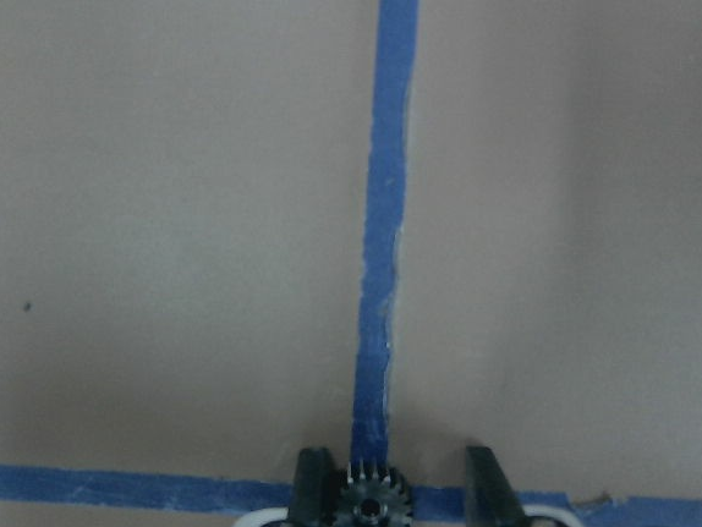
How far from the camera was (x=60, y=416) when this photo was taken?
15.1cm

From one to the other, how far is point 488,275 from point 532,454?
0.050 meters

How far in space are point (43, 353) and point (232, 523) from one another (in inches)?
2.69

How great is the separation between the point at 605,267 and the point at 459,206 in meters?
0.042

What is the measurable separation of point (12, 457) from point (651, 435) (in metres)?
0.173

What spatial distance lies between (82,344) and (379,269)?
81mm

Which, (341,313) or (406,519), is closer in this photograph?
(406,519)

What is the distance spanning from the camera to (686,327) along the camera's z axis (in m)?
0.150

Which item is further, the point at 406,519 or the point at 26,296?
the point at 26,296

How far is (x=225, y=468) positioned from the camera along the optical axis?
0.152 metres

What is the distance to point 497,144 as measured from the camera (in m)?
0.147

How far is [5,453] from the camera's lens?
0.498ft

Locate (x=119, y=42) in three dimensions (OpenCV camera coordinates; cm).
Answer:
(-5.9, -5.6, 14.5)

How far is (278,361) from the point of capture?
0.150 metres

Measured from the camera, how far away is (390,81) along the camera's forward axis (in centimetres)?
14.6

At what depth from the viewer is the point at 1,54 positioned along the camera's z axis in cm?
14.6

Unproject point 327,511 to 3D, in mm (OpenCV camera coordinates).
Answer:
(-6, 60, 135)

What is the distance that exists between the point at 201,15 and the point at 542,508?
0.516 feet

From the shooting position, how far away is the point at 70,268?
0.149m

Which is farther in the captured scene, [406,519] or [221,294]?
[221,294]

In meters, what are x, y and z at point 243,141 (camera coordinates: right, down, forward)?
(-0.028, -0.031, 0.147)
